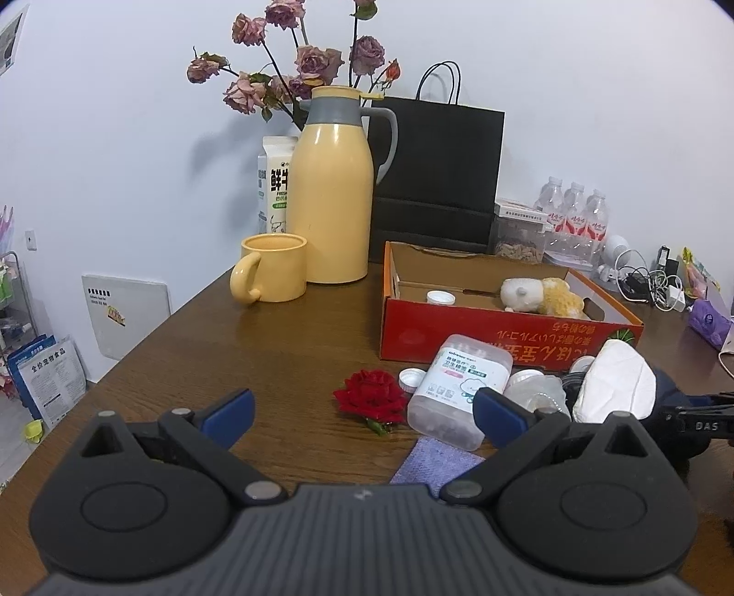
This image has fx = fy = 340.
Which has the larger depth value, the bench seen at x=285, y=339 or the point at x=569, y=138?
I think the point at x=569, y=138.
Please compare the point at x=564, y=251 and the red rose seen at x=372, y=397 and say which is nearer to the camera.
The closer one is the red rose seen at x=372, y=397.
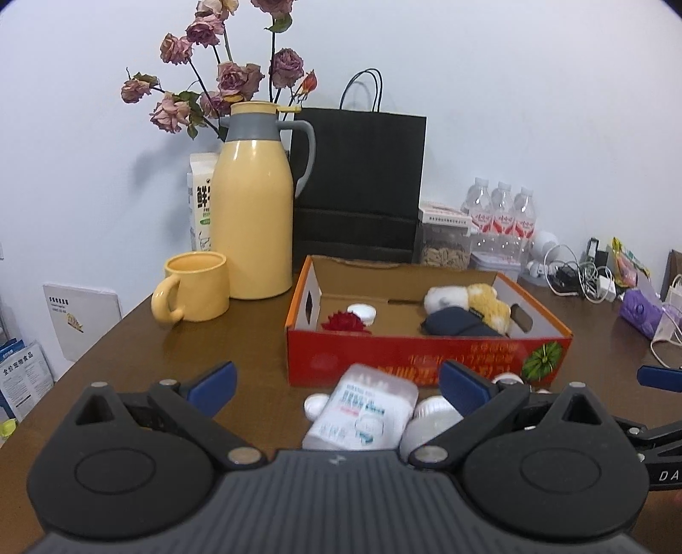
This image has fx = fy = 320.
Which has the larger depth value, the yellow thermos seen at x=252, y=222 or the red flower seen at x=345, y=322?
I think the yellow thermos.
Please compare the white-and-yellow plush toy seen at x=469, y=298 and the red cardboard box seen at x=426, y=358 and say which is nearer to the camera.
The closer one is the red cardboard box.
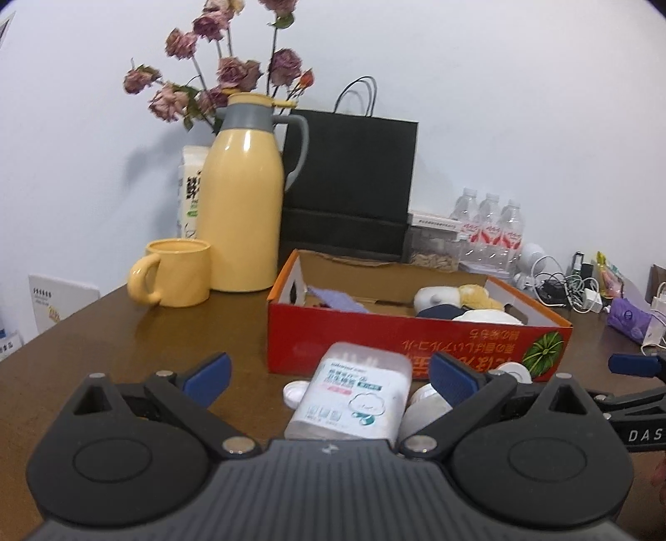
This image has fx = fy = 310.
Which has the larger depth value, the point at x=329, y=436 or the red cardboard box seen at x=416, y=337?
I think the red cardboard box seen at x=416, y=337.
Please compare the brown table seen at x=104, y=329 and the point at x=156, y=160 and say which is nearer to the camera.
The closer one is the brown table seen at x=104, y=329.
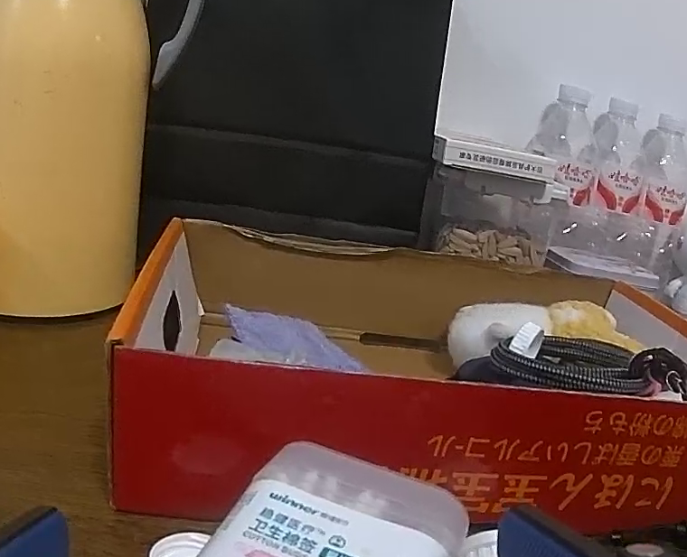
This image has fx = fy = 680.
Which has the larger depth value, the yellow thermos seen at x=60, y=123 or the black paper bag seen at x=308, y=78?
I think the black paper bag.
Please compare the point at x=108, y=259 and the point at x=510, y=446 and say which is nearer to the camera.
The closer one is the point at x=510, y=446.
